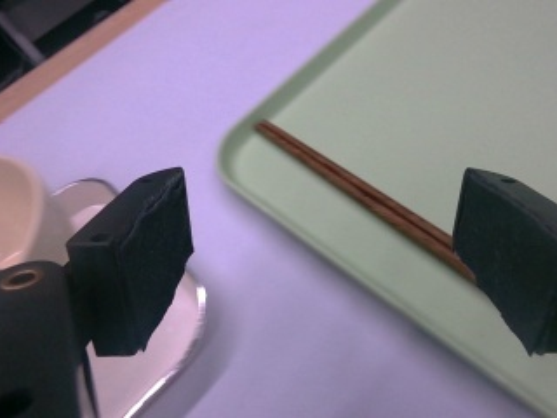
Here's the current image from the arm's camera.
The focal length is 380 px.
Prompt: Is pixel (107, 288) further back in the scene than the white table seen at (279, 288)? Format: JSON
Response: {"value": false}

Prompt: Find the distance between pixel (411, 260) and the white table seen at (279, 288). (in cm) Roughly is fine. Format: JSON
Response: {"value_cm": 7}

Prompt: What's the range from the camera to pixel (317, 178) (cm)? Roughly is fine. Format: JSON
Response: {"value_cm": 22}

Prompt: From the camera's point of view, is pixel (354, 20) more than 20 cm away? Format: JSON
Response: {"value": true}

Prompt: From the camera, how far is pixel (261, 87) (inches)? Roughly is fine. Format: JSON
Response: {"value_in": 11}

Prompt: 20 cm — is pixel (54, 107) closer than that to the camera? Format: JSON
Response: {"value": false}

